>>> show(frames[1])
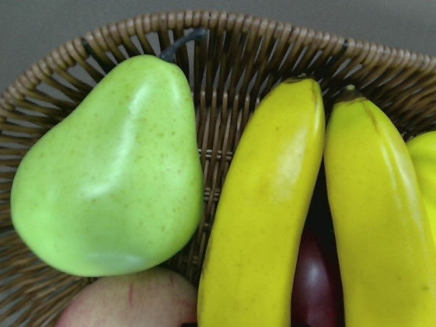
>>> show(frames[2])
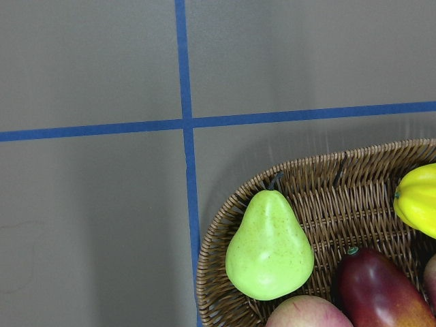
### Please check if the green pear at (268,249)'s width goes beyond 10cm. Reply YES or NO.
NO

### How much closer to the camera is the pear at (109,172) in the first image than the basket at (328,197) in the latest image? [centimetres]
17.9cm

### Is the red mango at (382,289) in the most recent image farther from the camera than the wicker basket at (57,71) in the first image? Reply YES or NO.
YES

